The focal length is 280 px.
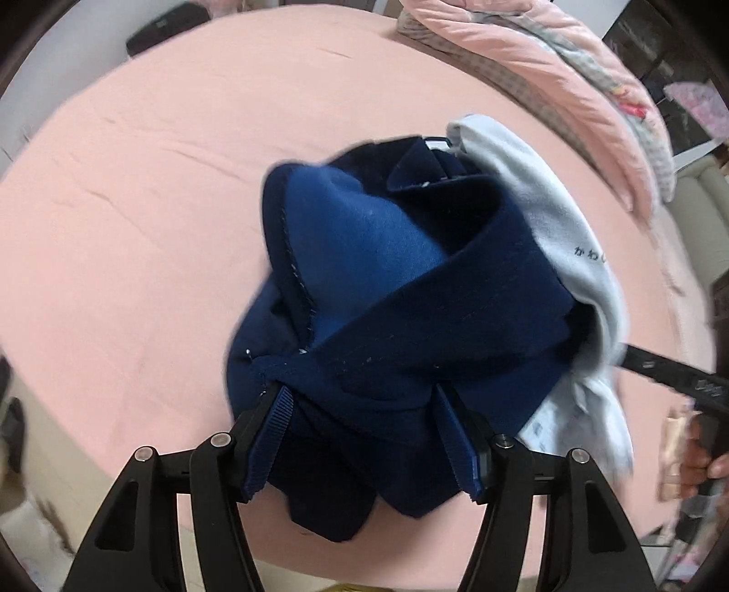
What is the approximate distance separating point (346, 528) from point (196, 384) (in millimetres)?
130

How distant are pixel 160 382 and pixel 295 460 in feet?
0.347

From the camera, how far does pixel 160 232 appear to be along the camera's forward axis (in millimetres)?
178

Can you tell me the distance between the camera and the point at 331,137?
0.857ft

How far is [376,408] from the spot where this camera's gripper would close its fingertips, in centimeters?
2.2

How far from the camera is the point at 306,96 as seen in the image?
11.20 inches

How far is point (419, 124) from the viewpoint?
0.318 metres

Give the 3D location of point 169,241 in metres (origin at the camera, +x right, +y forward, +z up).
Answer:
(-0.150, 0.178, 0.054)

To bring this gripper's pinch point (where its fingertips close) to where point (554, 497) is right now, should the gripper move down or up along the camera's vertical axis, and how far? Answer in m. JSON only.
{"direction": "down", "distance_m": 0.020}

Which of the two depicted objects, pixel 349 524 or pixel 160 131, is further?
pixel 160 131

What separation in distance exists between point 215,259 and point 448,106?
0.450 metres

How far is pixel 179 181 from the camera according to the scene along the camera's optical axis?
19.8 centimetres

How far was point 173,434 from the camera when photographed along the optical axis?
0.450 feet

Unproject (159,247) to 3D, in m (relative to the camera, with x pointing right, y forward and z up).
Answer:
(-0.157, 0.174, 0.049)

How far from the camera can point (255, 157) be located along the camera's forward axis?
0.744 ft

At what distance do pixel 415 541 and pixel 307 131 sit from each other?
38.3 cm

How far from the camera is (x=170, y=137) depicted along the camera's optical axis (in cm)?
21.3

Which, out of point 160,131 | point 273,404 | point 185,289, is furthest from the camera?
point 160,131

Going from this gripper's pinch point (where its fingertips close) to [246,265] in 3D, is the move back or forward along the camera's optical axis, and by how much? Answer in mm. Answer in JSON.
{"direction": "forward", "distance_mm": 62}

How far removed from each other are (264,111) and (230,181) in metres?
0.127

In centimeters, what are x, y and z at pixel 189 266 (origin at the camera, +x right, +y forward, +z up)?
(-12.7, 17.8, 3.2)

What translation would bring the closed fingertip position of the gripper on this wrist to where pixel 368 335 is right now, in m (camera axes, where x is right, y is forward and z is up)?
(0.003, -0.024, 0.025)

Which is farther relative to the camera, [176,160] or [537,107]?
[537,107]

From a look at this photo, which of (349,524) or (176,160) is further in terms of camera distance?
(176,160)

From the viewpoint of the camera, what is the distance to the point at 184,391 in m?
0.151

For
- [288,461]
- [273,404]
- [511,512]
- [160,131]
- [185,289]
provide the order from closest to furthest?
[511,512] < [273,404] < [288,461] < [185,289] < [160,131]

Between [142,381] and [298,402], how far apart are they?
0.121 meters
